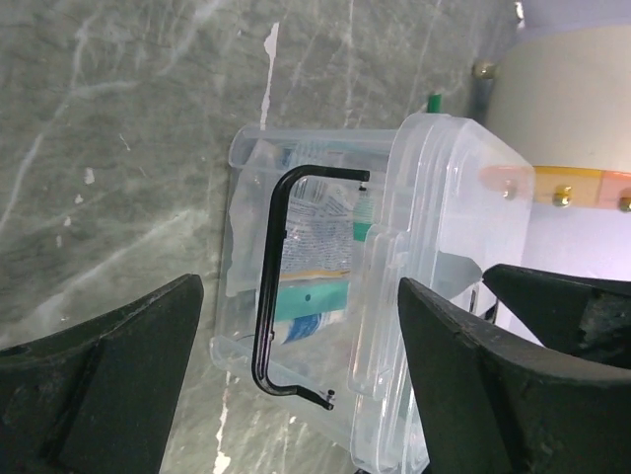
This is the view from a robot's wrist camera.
Measured from the fingertips, the handle is 4.2 centimetres away.
